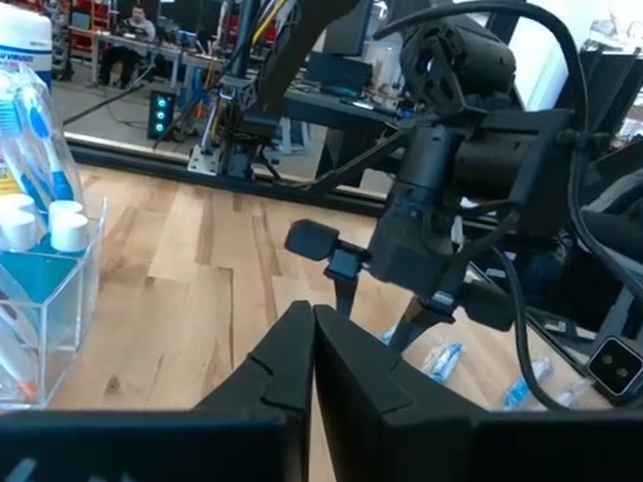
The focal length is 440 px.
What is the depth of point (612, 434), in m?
0.035
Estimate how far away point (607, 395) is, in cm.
27.5
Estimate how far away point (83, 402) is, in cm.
21.6
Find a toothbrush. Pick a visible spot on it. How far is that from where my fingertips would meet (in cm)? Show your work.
Where the fingertips would meet: pixel (313, 320), depth ≈ 11.0 cm
Toothbrush: pixel (62, 189), depth ≈ 21.9 cm
Ahead = object depth - fingertip depth = 21.9 - 11.0 = 10.9 cm
Right of the fingertips ≈ -11.7 cm
Down from the fingertips ≈ -4.7 cm
Distance = sqrt(ahead^2 + right^2 + down^2) = sqrt(10.9^2 + (-11.7)^2 + (-4.7)^2) = 16.7 cm
